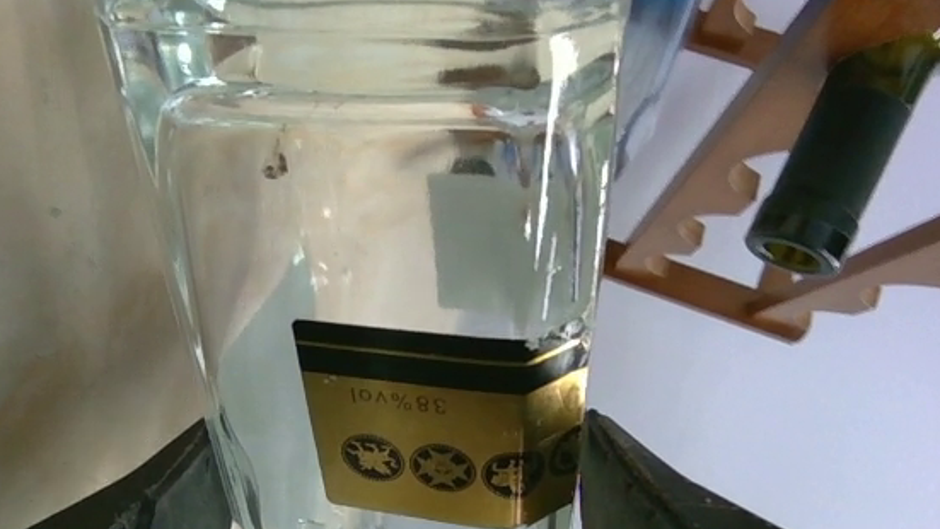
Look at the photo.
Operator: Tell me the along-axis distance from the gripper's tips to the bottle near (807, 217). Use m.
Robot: 0.090 meters
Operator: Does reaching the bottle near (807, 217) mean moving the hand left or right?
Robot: Right
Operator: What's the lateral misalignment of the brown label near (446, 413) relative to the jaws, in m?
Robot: 0.006 meters to the right
